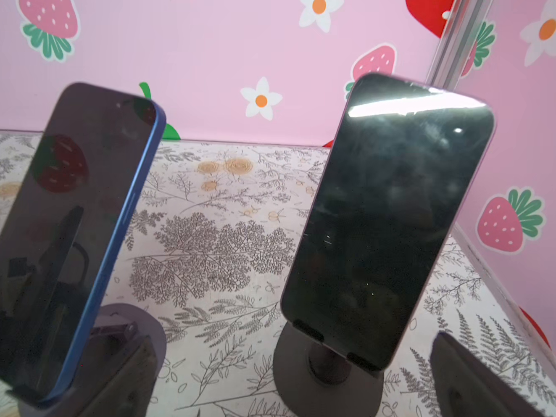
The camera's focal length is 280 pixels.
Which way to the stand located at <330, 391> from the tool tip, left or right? Right
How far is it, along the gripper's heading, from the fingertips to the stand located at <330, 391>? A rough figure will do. 6 centimeters
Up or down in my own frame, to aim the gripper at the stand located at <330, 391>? Down
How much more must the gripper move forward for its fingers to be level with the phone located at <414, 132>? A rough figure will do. 8 centimeters
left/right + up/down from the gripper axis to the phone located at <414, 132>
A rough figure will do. Right 6 centimeters, up 5 centimeters
